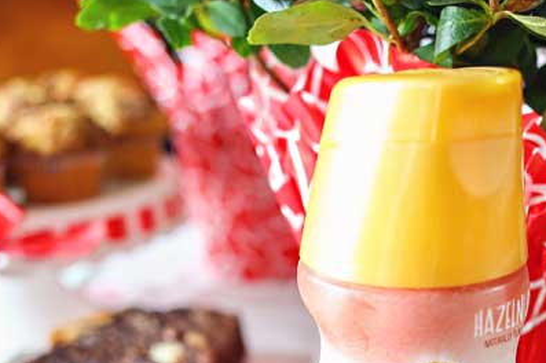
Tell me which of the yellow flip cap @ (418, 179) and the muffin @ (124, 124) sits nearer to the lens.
The yellow flip cap, it seems.
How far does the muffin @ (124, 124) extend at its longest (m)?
About 0.065 m, I think.
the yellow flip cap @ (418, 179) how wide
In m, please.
Maybe 0.063 m.
